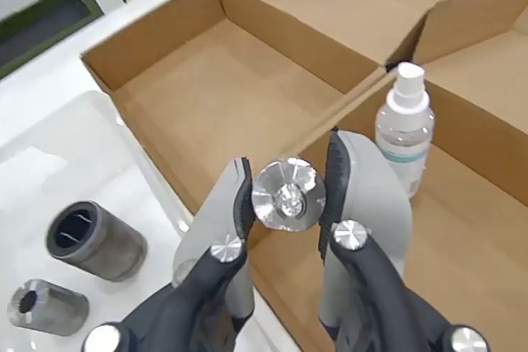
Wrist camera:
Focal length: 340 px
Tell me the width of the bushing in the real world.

0.04 meters

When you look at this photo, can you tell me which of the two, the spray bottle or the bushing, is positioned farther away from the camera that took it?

The bushing

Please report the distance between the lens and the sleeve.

0.27 meters

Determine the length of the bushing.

0.06 meters

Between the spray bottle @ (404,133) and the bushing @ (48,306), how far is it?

0.31 meters

